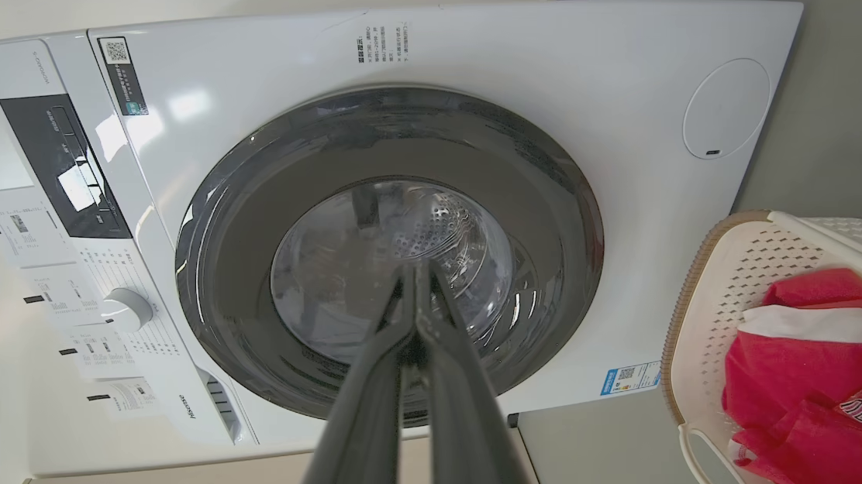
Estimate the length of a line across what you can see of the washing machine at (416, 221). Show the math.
Real size: about 75.5 cm
Edge pixels: (67, 243), (731, 202)
Apparent size = sqrt((731 - 67)^2 + (243 - 202)^2) = 665 px
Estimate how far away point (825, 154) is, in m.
0.372
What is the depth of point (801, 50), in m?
0.368
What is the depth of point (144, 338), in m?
0.479
